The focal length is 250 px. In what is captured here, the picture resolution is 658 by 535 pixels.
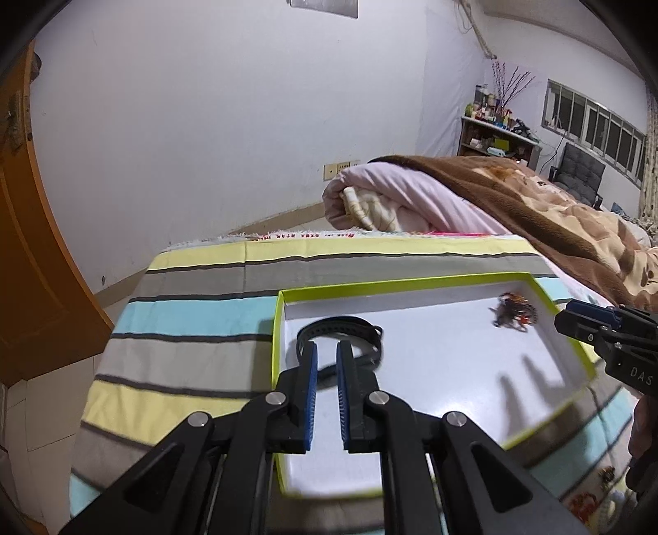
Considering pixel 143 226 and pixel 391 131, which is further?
pixel 391 131

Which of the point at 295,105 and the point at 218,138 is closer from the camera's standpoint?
the point at 218,138

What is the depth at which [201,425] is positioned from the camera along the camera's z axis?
62mm

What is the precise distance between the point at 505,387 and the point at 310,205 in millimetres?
1300

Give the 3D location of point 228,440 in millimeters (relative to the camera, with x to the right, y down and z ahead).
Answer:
(-30, 48, 63)

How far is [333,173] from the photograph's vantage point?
1299 mm

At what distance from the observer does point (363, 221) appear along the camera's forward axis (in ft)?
1.827

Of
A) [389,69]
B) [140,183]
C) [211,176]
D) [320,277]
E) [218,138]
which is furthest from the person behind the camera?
[389,69]

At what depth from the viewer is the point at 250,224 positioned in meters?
1.179

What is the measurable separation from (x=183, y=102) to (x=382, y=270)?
3.269 feet

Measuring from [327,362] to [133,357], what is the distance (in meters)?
0.177

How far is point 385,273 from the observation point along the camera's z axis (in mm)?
265

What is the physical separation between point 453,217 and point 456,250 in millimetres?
186

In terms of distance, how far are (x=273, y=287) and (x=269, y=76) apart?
1.057 metres

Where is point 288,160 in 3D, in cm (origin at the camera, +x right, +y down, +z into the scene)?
(-17.8, -58.4, 110.4)

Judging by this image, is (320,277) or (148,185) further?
(148,185)

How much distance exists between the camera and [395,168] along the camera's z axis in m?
0.543

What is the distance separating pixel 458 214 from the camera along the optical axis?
1.447 feet

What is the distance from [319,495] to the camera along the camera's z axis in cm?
10.9

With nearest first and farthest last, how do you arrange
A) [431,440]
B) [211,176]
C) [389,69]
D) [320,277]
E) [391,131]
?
1. [431,440]
2. [320,277]
3. [211,176]
4. [389,69]
5. [391,131]

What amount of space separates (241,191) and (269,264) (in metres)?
0.938

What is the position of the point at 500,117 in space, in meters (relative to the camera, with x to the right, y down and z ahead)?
(1.643, -1.557, 1.558)

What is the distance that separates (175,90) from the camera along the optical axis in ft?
2.036
